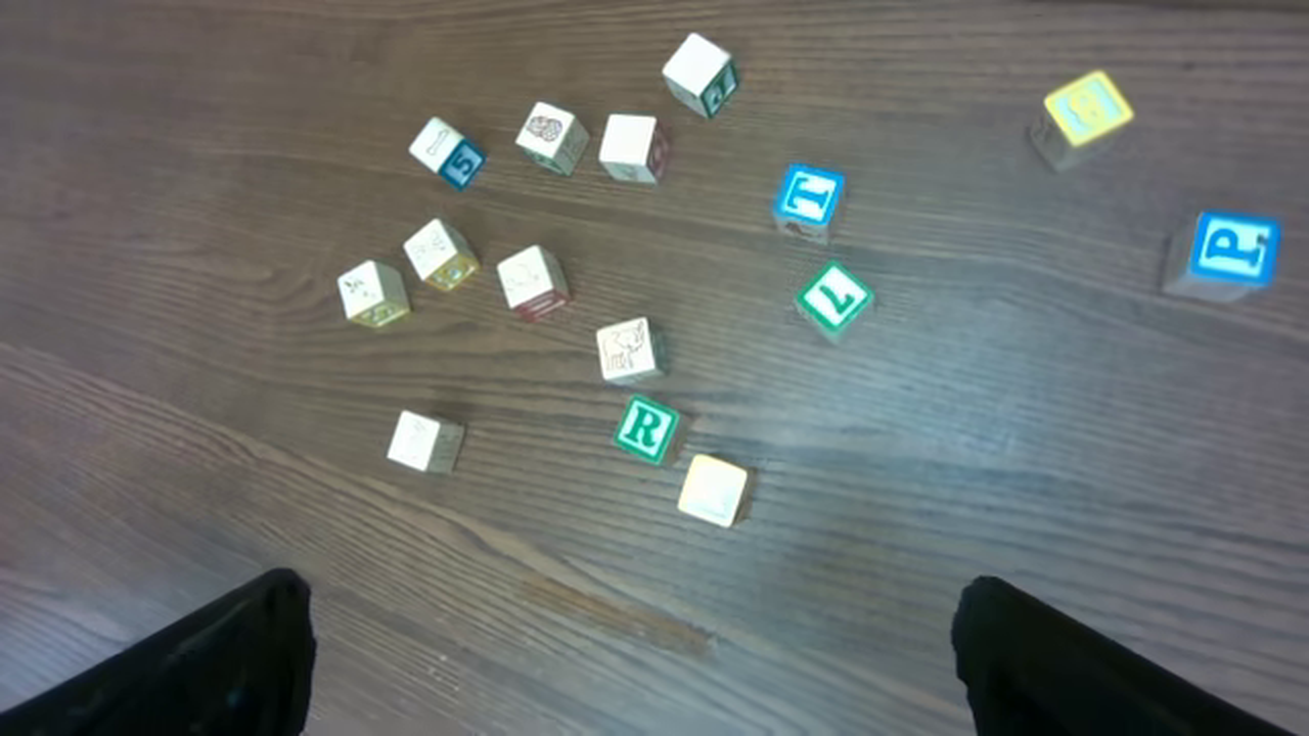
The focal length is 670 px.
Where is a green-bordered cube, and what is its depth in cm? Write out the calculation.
Pixel: (833, 297)
Endpoints: (815, 319), (854, 278)
Size in pixels = sqrt((854 - 815)^2 + (319 - 278)^2) = 57 px
Real size: about 2.9 cm
Distance from the camera = focal length * real size / size in pixels = 670 * 2.9 / 57 = 34.1 cm
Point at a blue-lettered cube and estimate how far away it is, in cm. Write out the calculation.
Pixel: (810, 191)
Endpoints: (798, 235), (816, 170)
Size in pixels = sqrt((816 - 798)^2 + (235 - 170)^2) = 67 px
Real size: about 3.5 cm
Distance from the camera = focal length * real size / size in pixels = 670 * 3.5 / 67 = 35.0 cm
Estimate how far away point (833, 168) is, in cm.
38.1
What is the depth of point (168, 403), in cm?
50.8
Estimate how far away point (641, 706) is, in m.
0.363
